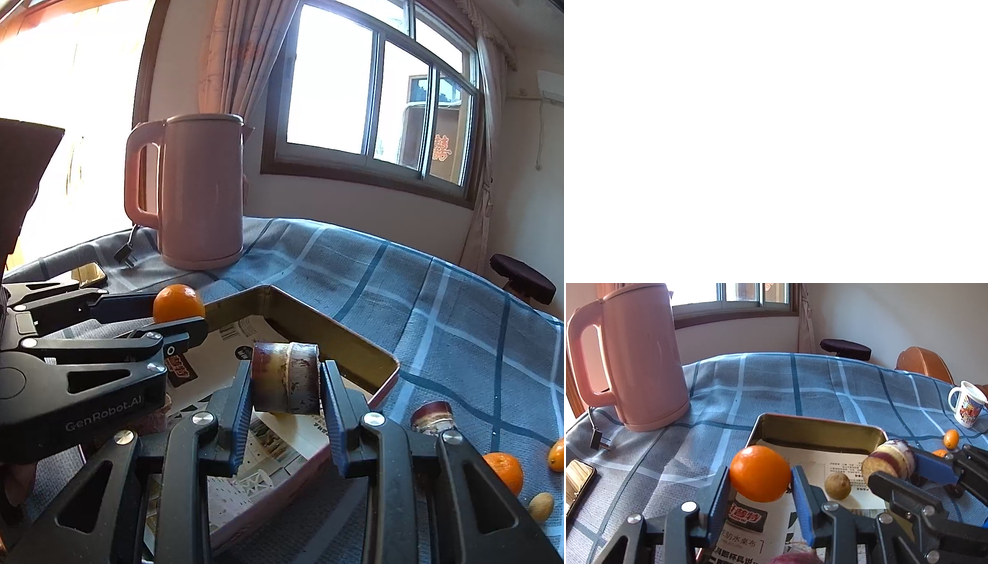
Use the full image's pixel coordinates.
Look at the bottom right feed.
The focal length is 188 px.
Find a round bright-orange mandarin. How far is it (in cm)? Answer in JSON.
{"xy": [759, 473], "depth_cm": 10.5}
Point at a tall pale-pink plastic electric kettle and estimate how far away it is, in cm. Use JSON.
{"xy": [643, 357], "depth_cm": 22.3}
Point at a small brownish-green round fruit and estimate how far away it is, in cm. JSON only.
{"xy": [837, 486], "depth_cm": 15.5}
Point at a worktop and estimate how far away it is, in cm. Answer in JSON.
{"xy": [827, 385], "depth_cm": 33.9}
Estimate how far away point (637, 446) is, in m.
0.229
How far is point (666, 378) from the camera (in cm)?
26.3
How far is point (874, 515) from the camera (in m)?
0.141
